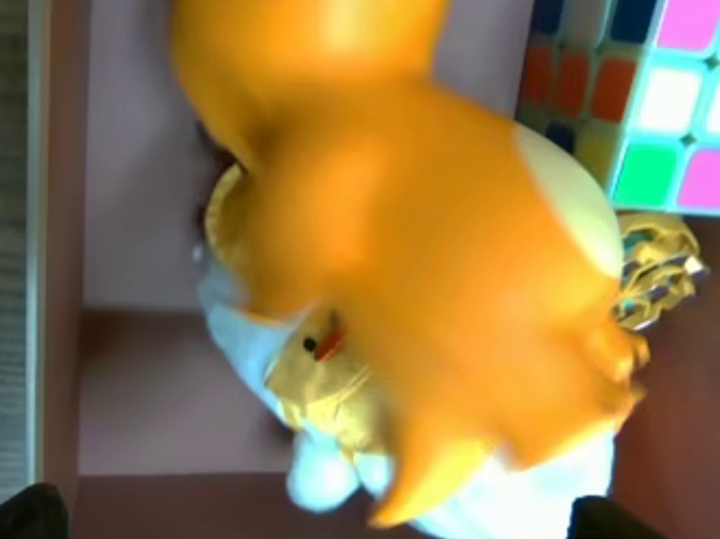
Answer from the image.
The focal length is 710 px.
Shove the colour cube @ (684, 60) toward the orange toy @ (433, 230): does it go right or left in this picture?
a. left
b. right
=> a. left
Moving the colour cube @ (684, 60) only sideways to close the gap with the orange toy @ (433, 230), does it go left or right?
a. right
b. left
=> b. left
